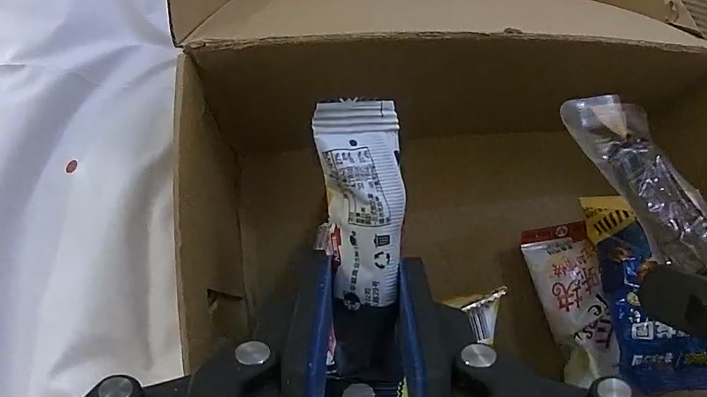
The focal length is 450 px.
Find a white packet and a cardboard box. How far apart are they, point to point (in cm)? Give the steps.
White packet: at (356, 137), depth ≈ 11.9 cm
Cardboard box: at (477, 31), depth ≈ 16.0 cm
Gap in the image plane ≈ 6.1 cm
Depth gap = 16.0 − 11.9 = 4.1 cm
Distance = √(gap in the image plane² + depth gap²) = √(6.1² + 4.1²) = 7.3 cm
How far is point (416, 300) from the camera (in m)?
0.10
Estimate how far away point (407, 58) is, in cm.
17.0
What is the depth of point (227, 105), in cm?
18.3
